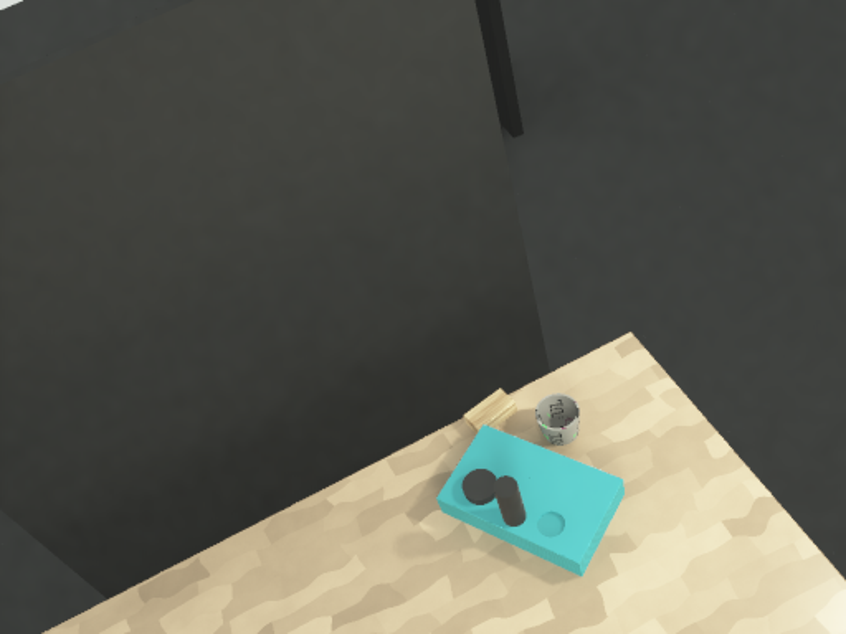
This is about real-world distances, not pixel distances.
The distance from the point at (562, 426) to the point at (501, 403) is 8.1cm.
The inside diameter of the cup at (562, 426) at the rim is 4.8cm.
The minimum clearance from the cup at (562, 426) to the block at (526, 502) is 2.2cm.
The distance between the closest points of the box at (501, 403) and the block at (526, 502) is 0.7cm.
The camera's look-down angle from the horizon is 47°.
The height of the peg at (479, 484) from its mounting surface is 1.1cm.
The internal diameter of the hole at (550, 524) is 3.1cm.
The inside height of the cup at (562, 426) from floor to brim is 3.8cm.
